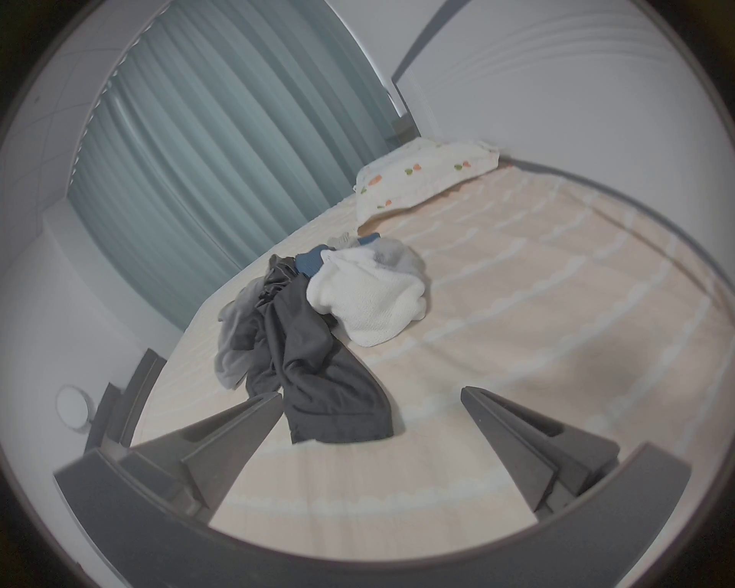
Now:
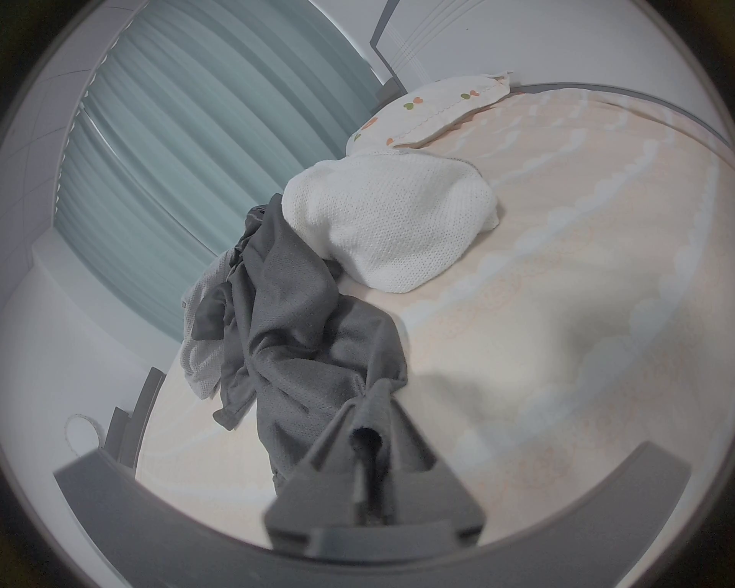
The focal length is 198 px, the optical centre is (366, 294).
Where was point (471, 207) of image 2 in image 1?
[405, 312]
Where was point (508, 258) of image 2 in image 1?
[416, 343]
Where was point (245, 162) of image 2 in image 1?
[262, 171]
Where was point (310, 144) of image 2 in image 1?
[324, 163]
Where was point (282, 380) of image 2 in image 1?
[303, 384]
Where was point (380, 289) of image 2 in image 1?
[355, 342]
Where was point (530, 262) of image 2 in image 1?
[424, 348]
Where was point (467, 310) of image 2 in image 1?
[389, 365]
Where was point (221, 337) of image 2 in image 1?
[251, 348]
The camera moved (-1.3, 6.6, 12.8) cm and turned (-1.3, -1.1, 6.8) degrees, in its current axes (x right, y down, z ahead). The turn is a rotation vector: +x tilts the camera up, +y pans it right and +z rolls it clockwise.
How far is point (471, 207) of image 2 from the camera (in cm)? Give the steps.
Same point in image 1: (405, 312)
Lens distortion: too large to triangulate
Estimated depth ≈ 11.2 cm
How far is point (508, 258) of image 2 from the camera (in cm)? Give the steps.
Same point in image 1: (416, 343)
Lens distortion: too large to triangulate
Estimated depth ≈ 10.0 cm
